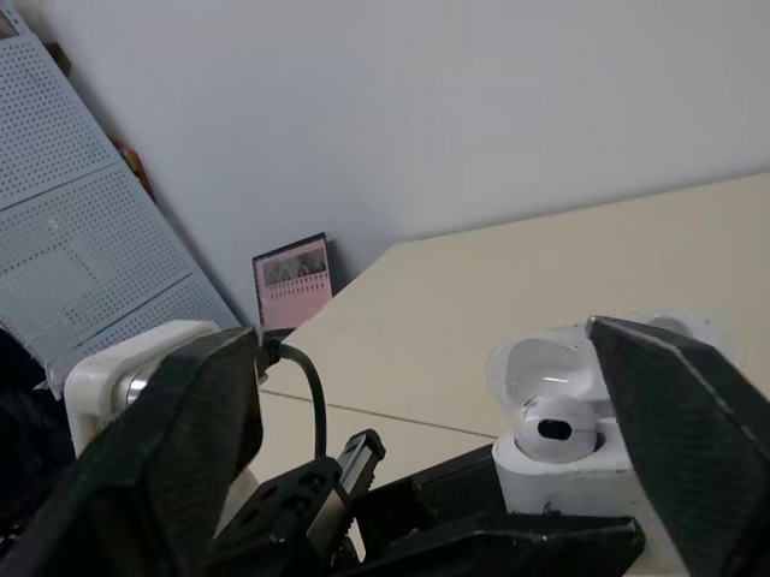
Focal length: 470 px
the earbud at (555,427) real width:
1.9 cm.
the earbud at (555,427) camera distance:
10.9 cm.
